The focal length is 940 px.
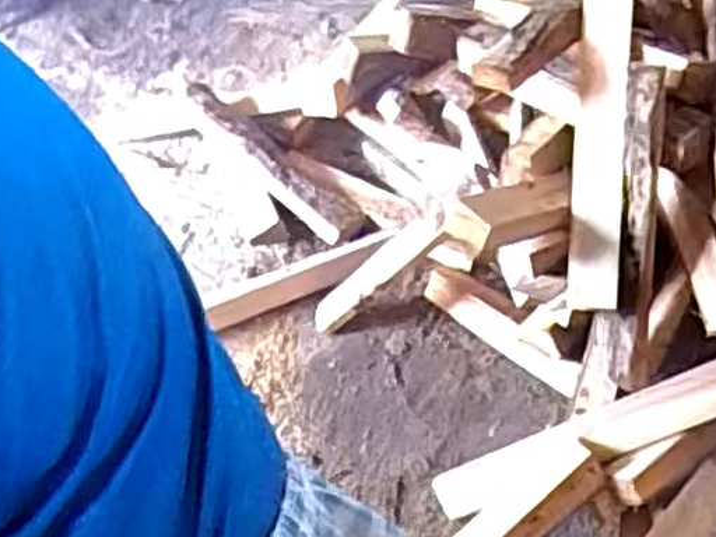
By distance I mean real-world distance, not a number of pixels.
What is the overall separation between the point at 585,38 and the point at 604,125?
0.14 metres

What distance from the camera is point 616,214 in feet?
4.84

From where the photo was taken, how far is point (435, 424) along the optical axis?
5.700ft

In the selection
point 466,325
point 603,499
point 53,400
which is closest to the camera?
point 53,400

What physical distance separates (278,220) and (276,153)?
23.2cm

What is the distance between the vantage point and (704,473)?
1444 millimetres

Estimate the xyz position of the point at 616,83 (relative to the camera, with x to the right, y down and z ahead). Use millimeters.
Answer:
(412, -295, 1495)

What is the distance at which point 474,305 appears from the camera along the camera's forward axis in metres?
1.83

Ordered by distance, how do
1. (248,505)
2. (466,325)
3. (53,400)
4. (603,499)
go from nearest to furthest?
(53,400) < (248,505) < (603,499) < (466,325)

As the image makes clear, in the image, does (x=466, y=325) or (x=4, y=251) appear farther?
(x=466, y=325)

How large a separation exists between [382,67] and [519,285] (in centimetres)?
63.8

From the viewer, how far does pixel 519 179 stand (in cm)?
150.7

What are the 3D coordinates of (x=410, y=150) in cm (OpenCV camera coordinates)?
(11.3, -25.0, 200.4)

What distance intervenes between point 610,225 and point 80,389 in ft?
4.49

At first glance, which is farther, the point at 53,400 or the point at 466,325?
the point at 466,325

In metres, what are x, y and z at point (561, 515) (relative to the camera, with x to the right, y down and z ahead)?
(0.320, 0.388, 1.452)

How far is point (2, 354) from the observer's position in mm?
200

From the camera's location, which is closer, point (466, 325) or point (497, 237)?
point (497, 237)

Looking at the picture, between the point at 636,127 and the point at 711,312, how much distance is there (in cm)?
30.9

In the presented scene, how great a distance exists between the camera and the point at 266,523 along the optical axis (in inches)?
11.35

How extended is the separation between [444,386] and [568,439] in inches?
12.39

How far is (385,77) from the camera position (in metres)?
2.01

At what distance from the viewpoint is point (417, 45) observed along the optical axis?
6.200 feet
